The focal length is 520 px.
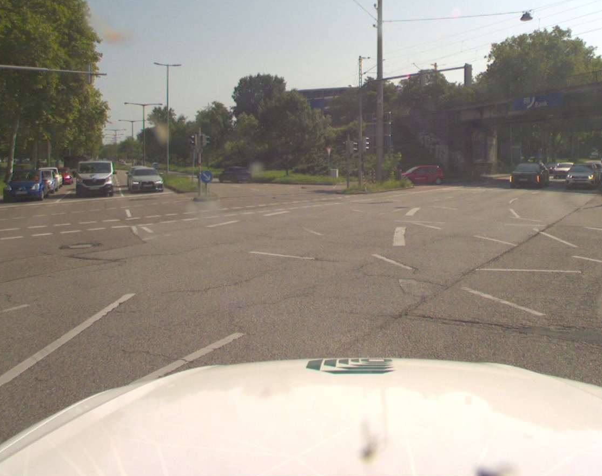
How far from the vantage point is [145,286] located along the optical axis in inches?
300

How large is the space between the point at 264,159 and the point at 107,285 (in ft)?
201

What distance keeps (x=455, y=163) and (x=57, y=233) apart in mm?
39233

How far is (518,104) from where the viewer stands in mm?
37999

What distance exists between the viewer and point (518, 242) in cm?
1070

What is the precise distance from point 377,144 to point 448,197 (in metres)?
9.29

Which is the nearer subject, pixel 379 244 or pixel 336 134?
pixel 379 244

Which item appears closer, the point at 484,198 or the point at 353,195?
the point at 484,198

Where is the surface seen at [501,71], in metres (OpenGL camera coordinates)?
(27.88, 22.72, -68.21)

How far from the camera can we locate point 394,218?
15.8m

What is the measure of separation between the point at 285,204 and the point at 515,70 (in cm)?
5579

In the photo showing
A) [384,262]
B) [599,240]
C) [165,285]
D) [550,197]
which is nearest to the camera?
[165,285]

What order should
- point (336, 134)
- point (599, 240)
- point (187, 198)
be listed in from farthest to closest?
point (336, 134)
point (187, 198)
point (599, 240)

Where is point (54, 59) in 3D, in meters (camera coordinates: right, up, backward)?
(-12.60, 9.15, -27.13)

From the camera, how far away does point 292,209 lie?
19.9 metres

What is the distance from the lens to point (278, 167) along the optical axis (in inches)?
2452

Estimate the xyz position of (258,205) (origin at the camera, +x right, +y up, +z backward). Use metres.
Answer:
(-1.69, 1.39, -21.88)

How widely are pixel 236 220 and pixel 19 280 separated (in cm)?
811

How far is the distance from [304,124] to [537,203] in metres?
30.2

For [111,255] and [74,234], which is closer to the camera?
[111,255]

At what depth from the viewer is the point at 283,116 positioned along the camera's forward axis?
5040 centimetres

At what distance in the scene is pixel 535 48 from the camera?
63505 millimetres

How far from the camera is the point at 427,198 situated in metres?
24.6
